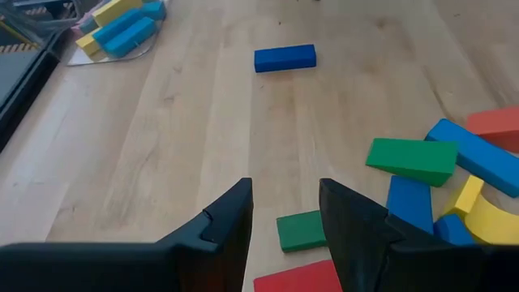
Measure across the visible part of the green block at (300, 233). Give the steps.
Actual span ≈ 2.6 cm
Opposite edges: (297, 214), (304, 249)
Span in pixels = √((304 - 297)² + (249 - 214)²) = 36 px
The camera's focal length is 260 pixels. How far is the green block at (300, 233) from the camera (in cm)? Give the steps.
Depth = focal length × actual span / span in pixels = 260 × 2.6 / 36 = 18.8 cm
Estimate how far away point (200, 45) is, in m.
0.361
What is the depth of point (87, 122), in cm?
31.1
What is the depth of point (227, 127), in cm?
27.6
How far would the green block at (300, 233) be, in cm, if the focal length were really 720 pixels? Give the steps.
Depth = focal length × actual span / span in pixels = 720 × 2.6 / 36 = 52.0 cm
